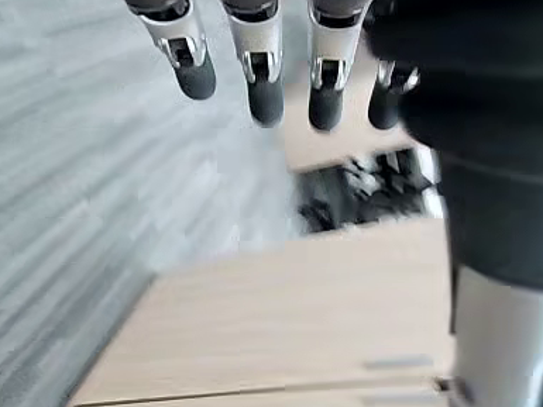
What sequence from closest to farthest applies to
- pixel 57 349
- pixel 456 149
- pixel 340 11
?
pixel 456 149
pixel 340 11
pixel 57 349

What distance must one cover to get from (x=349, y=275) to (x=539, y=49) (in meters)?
0.814

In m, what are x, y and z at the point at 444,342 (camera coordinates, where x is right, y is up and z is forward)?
(0.255, -0.205, 0.628)

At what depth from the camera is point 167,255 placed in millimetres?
1288

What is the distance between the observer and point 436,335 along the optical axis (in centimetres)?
64.6

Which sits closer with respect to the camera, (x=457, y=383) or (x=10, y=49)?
(x=457, y=383)

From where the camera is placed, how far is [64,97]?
1.070 m

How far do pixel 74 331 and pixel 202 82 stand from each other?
92.0 centimetres

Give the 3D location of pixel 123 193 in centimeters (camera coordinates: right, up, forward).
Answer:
(-38.7, 2.5, 118.5)

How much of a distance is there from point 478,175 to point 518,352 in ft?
0.107

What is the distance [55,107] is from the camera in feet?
3.413

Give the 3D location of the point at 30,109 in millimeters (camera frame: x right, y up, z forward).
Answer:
(-509, 199, 977)

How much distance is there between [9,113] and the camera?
36.46 inches

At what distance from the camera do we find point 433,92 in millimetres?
63

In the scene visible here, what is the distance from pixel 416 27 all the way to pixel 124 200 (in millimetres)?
1194

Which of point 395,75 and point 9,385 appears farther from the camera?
point 9,385

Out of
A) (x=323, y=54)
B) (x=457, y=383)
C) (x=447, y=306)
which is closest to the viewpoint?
(x=457, y=383)

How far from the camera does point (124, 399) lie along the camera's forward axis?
2.510 feet

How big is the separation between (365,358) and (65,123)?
0.848 meters

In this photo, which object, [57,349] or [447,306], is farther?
[57,349]

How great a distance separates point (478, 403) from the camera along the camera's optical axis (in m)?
0.083

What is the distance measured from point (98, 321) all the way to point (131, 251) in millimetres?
208

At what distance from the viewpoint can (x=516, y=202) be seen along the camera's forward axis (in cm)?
5.9
